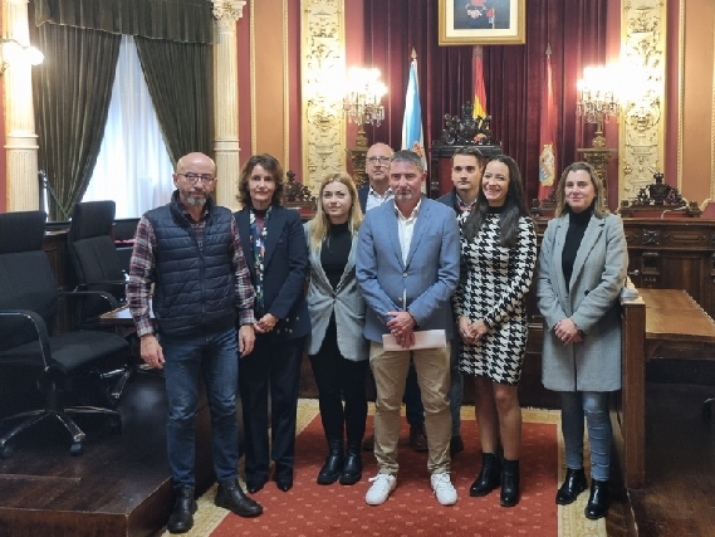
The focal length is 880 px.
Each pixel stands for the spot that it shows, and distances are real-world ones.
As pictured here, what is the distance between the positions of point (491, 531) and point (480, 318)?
31.0 inches

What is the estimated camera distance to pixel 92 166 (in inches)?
280

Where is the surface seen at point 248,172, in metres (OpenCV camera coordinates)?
(-0.43, -0.38, 3.48)

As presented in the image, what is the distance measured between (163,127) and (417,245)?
16.5 ft

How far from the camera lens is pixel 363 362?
12.1 ft

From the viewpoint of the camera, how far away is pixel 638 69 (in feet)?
27.0

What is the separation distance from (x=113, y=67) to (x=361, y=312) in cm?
462

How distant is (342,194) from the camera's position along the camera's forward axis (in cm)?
354

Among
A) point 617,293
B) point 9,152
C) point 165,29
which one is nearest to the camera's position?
point 617,293

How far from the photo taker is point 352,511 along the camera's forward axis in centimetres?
340

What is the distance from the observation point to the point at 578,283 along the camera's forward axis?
10.8 feet

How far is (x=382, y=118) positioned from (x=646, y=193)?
8.41ft

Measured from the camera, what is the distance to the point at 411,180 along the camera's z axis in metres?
3.35

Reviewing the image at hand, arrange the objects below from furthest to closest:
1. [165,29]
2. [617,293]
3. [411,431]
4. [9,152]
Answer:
[165,29]
[9,152]
[411,431]
[617,293]

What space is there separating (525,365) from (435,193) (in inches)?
132

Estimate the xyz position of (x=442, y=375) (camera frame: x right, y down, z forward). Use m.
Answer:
(0.33, 0.42, 3.44)

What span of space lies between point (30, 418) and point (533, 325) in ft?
9.09

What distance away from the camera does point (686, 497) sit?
3.25 meters

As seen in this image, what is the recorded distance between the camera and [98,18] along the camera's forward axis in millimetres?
7050

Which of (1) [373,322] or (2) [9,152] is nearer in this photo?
(1) [373,322]

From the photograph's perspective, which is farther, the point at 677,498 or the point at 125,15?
the point at 125,15

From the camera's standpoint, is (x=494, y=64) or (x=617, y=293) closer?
(x=617, y=293)

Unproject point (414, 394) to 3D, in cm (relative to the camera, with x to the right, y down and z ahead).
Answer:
(27, 60, 418)
